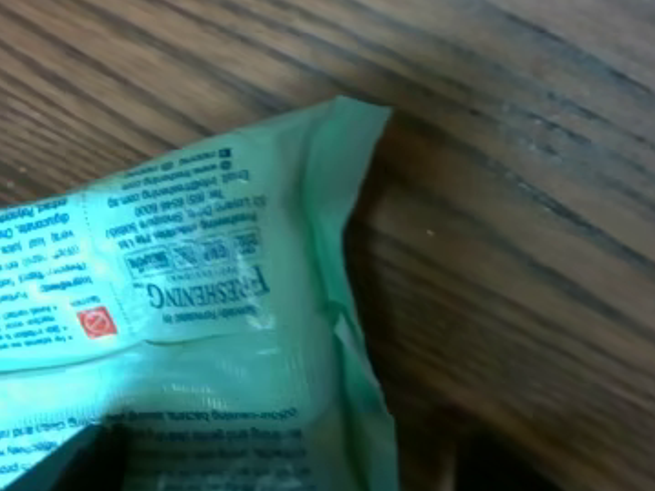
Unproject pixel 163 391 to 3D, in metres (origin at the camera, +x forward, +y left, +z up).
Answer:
(0.088, 0.025, -0.022)

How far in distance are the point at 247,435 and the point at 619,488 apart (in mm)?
66

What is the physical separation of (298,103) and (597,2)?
0.05 m

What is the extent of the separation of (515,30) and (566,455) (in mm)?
72

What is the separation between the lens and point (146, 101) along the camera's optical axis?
106 millimetres

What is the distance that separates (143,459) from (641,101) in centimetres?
9.6

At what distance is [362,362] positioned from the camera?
0.09m

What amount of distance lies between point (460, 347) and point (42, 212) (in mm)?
72

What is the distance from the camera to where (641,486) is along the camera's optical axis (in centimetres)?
10.3

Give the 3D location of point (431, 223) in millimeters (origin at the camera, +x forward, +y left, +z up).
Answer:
(102, -18, 4)

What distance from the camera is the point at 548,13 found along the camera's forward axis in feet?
0.31

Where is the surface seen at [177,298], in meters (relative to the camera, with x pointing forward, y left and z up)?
(0.085, 0.022, -0.008)

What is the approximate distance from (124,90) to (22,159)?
2.5cm

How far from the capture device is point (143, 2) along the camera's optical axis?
0.10 metres

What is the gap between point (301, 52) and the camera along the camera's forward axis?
3.99 inches

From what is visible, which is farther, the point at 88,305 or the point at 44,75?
the point at 44,75

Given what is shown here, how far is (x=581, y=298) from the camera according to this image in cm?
10.0

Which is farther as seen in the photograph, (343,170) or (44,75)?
(44,75)

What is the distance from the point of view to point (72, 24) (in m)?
0.11

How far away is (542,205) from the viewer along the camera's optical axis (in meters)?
0.10
